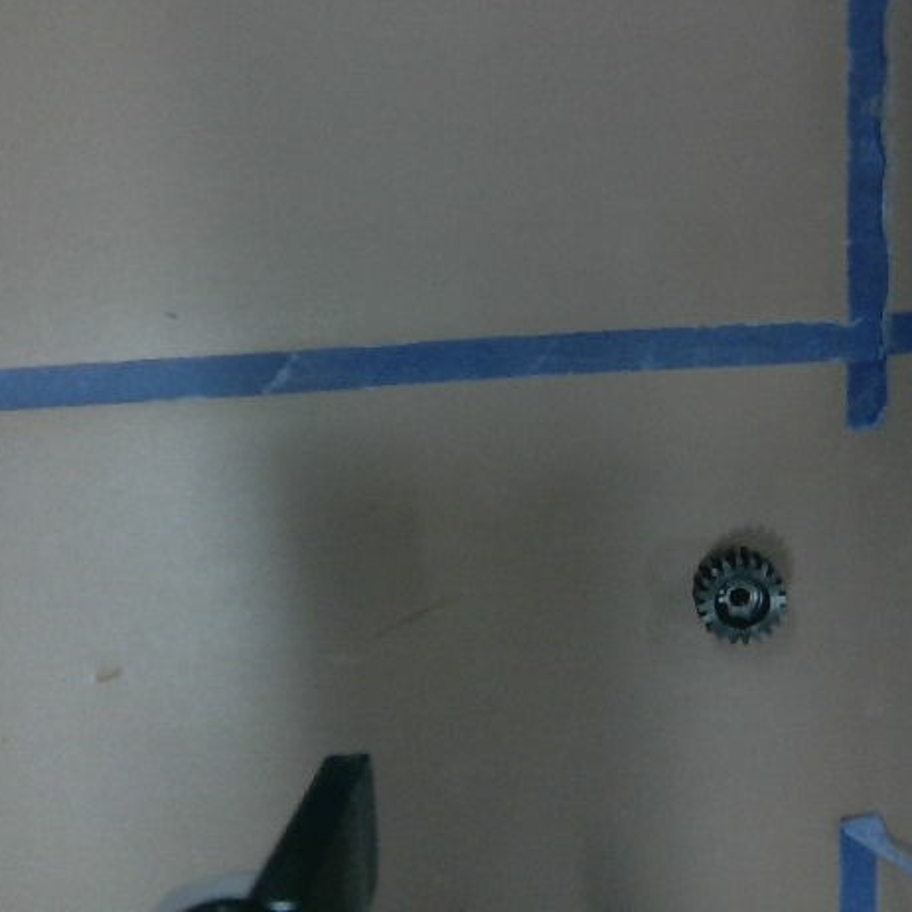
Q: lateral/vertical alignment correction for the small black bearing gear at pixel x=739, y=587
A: Right: 0.027 metres, up: 0.015 metres.
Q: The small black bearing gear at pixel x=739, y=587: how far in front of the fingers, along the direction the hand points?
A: About 0.065 metres.
